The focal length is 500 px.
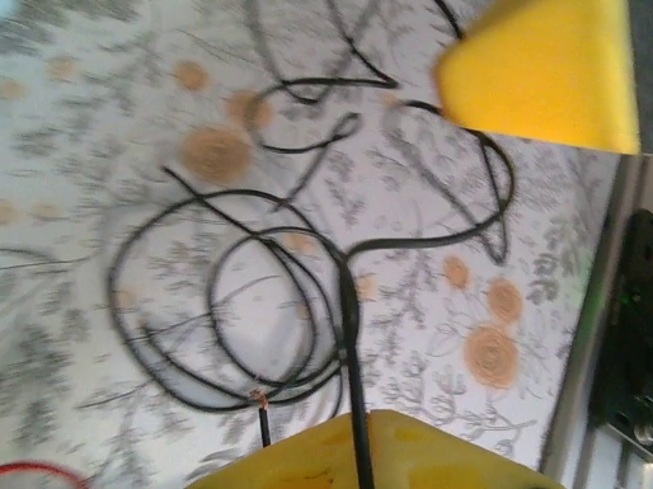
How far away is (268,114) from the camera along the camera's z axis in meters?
0.311

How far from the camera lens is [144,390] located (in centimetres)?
22.5

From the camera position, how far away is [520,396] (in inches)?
11.35

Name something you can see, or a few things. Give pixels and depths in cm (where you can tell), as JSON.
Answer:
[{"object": "black cable", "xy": [348, 313]}, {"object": "counter", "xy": [28, 141], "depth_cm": 25.4}]

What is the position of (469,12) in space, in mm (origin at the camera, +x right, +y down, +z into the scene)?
(126, -206, 432)

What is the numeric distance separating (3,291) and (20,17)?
0.156 metres

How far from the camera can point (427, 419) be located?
0.263 metres

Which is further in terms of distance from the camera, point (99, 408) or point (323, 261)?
point (323, 261)

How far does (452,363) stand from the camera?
0.282m

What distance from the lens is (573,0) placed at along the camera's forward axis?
0.262ft

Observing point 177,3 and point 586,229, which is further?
point 586,229

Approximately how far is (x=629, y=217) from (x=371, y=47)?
10.01 inches

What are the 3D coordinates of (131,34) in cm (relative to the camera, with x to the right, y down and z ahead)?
(-11.4, -12.3, 30.0)

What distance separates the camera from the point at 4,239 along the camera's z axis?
0.760 ft

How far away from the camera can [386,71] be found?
36.4 centimetres

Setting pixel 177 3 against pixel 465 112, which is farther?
pixel 177 3

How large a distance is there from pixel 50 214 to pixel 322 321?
14.2 centimetres

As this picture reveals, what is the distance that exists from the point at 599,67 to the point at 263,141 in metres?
0.237
